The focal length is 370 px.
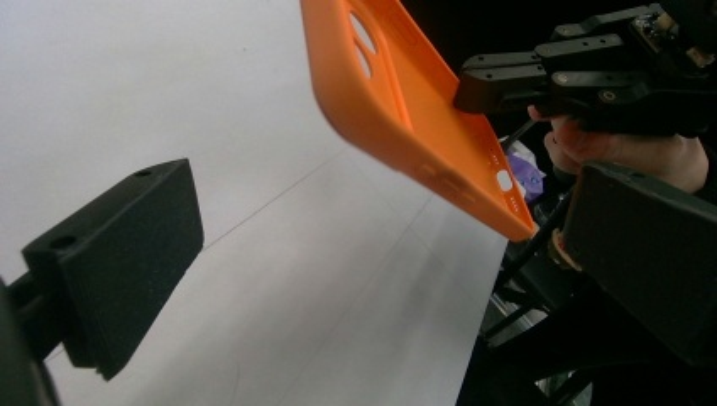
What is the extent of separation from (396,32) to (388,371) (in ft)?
0.689

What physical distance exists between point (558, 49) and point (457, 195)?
130 mm

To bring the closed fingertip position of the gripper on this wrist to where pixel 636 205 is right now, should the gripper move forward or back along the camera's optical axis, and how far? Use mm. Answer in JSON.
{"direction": "back", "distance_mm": 38}

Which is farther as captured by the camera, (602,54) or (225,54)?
(225,54)

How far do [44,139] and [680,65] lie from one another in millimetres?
322

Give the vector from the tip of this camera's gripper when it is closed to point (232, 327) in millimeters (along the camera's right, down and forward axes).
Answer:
(-75, 74, 97)

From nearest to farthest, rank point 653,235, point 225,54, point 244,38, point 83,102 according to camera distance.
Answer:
1. point 653,235
2. point 83,102
3. point 225,54
4. point 244,38

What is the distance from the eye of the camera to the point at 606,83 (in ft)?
0.574

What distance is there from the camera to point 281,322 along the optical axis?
0.223 m

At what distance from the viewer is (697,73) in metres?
0.170

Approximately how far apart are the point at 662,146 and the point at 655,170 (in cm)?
1.4

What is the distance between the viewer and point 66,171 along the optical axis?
19.3cm

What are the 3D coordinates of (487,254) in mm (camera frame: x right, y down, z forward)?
(139, 55, 395)

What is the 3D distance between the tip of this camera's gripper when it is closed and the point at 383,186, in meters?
0.237

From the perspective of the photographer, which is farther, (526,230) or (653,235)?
(526,230)

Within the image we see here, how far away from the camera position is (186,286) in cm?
20.1

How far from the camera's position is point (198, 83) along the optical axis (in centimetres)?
27.5

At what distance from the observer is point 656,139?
7.72 inches

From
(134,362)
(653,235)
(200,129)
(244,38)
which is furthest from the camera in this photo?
(244,38)

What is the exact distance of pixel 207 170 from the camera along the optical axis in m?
0.243

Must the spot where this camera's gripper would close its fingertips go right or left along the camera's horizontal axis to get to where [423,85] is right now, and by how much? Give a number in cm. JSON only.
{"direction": "right", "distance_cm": 2.6}

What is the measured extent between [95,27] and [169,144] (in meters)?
0.098

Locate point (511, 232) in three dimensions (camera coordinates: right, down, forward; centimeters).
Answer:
(6.9, 1.3, 16.6)

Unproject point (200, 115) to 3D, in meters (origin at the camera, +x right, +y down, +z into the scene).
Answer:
(-0.113, -0.062, 0.261)

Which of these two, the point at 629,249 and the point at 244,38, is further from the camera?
the point at 244,38

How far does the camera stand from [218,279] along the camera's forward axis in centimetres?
21.3
